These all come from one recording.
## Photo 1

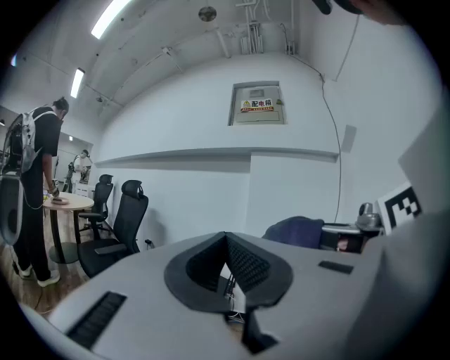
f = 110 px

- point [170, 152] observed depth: 102 cm
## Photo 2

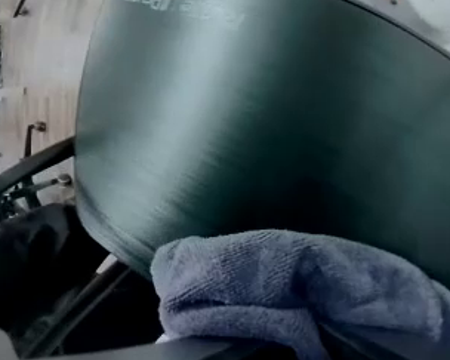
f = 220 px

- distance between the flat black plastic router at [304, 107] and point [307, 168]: 2 cm
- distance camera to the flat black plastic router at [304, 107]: 7 cm
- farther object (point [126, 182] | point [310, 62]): Point [126, 182]
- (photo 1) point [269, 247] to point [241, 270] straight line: 3 cm
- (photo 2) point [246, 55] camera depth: 8 cm
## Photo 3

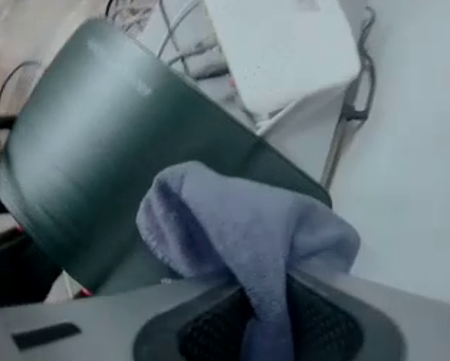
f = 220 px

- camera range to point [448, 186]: 10 cm
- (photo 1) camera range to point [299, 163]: 65 cm
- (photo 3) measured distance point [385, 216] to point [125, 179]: 20 cm
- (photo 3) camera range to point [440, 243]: 9 cm
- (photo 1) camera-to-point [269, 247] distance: 7 cm
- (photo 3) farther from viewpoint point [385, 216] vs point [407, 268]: Point [385, 216]
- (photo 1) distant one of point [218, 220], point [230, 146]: Point [218, 220]
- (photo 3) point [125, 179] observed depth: 15 cm
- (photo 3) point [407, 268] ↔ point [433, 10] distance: 28 cm
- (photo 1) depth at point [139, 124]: 132 cm
